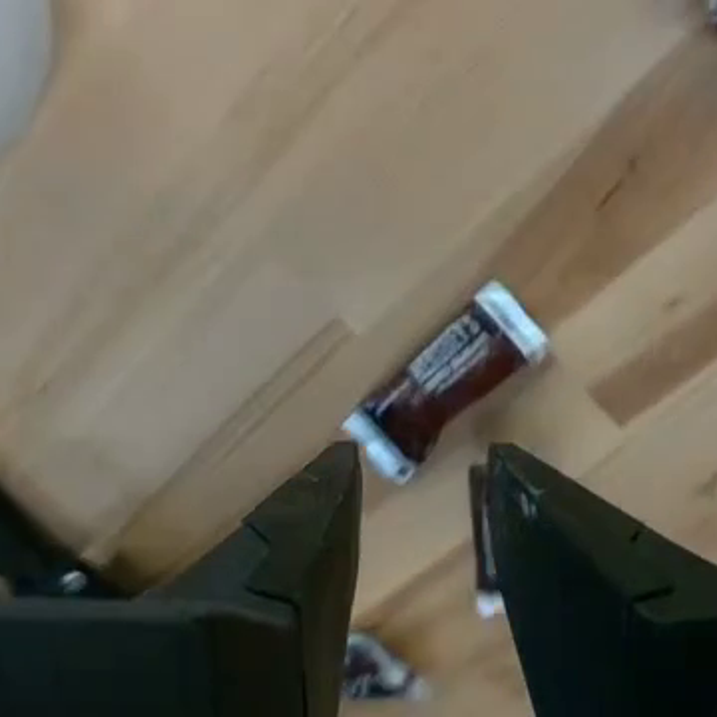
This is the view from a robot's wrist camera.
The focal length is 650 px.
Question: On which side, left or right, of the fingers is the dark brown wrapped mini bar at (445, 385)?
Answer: right

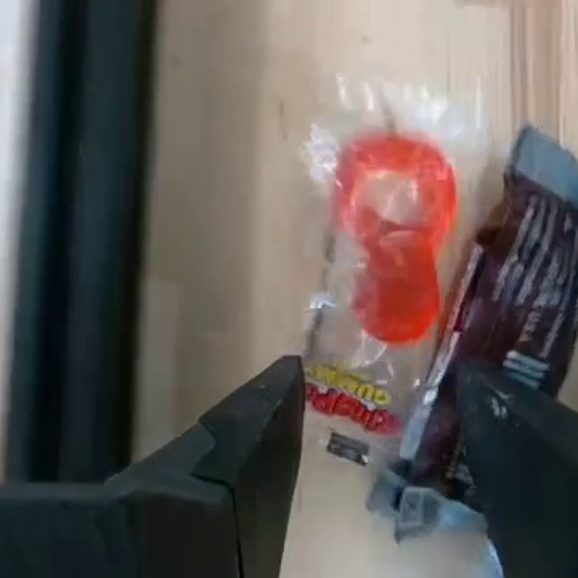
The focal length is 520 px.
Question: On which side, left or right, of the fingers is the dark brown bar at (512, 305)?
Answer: right

